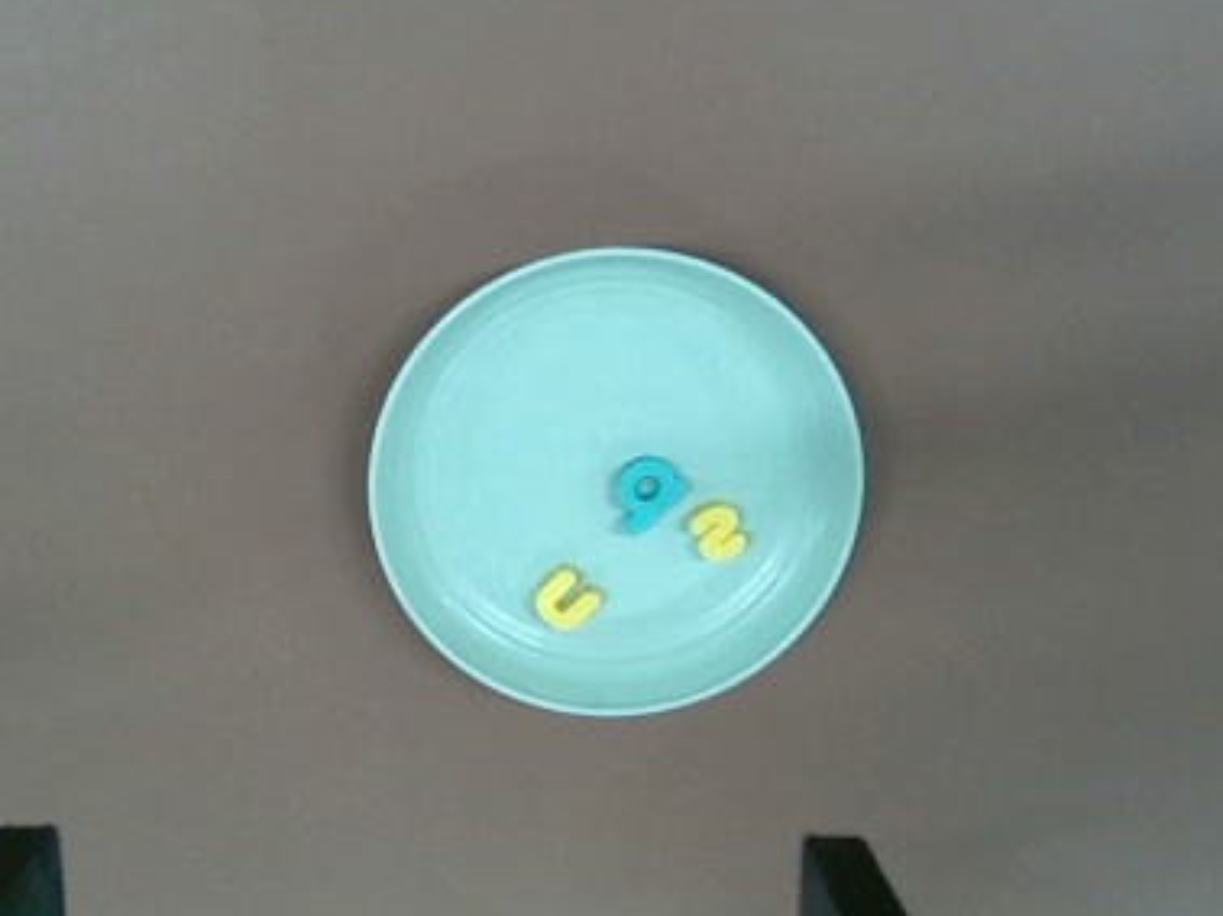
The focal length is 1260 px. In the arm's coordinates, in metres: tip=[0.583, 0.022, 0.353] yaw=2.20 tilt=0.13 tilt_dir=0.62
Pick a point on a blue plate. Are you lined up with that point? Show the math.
Blue plate: at (593, 383)
Where the gripper would land: (490, 341)
Gap right in the picture ~ 0.042 m
Gap up in the picture ~ -0.018 m
Picture right, in the arm's axes = (cos(yaw), sin(yaw)) = (cos(2.20), sin(2.20)) = (-0.589, 0.808)
Picture up, in the arm's axes = (-sin(yaw), cos(yaw)) = (-0.808, -0.589)
Move = gap right * picture right + gap up * picture up = 0.042 * (-0.589, 0.808) + (-0.018) * (-0.808, -0.589) = (-0.010, 0.045) m
Target = tip + move = (0.583, 0.022) + (-0.010, 0.045) = (0.573, 0.067) m
Length of the move = sqrt((-0.010)**2 + 0.045**2) = 0.046 m
Lined up (within 0.02 m)? 0.046 >= 0.02, so no
